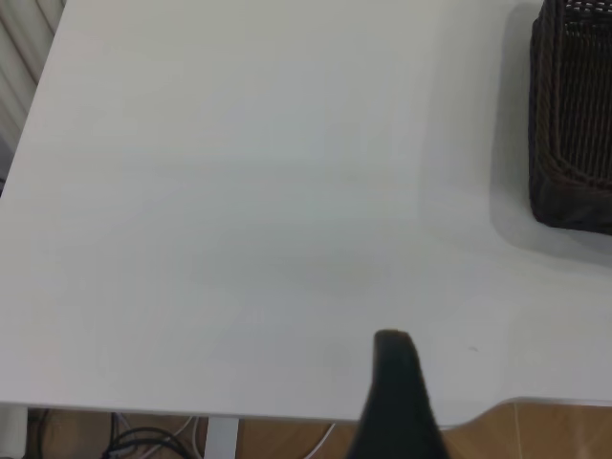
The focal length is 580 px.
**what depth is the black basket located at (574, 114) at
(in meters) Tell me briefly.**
The black basket located at (574, 114) lies at roughly 0.590 m from the camera.

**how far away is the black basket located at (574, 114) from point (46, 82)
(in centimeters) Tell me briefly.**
The distance of point (46, 82) from the black basket located at (574, 114) is about 53.2 cm.

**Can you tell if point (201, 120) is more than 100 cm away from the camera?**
No.

